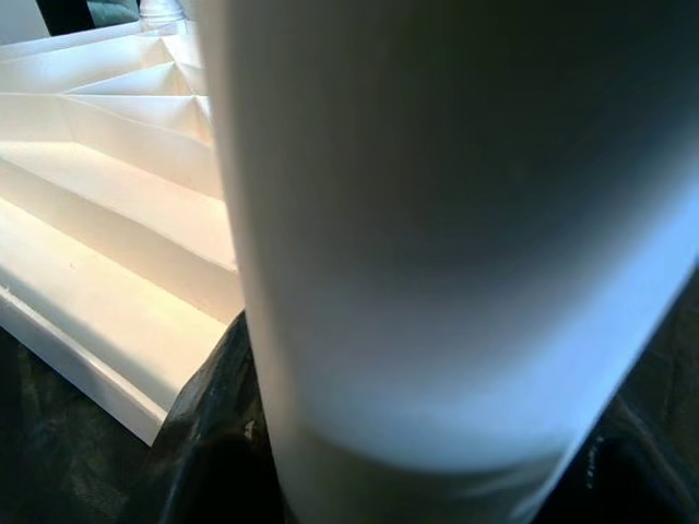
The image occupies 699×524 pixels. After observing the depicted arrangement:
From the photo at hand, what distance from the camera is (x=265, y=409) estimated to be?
0.06 meters

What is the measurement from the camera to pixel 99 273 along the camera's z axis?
173mm

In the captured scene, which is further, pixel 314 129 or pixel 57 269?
pixel 57 269

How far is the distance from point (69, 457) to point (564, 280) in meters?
0.15

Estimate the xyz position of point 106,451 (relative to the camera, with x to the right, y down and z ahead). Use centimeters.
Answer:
(-7.6, 6.0, 13.6)

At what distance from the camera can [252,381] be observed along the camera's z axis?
65mm

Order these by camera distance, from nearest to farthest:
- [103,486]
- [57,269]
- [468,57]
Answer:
[468,57], [103,486], [57,269]

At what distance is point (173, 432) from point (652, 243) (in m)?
0.07

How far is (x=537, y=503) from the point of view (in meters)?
0.06

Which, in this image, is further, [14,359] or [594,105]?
[14,359]

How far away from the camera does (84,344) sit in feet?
0.51

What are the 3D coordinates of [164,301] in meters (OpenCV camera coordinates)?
(-0.069, 0.017, 0.162)

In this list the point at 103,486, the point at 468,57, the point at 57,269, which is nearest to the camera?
the point at 468,57

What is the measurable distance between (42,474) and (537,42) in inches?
6.38

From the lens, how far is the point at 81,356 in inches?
6.24

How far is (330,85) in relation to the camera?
0.157 ft

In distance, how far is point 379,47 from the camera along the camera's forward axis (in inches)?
1.75

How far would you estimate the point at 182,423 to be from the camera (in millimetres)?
60

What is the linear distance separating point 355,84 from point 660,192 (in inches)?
1.55

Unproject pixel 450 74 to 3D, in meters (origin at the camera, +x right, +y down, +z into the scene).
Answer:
(0.010, -0.018, 0.044)

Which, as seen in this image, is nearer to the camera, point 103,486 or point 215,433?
point 215,433

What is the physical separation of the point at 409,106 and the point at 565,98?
16 mm
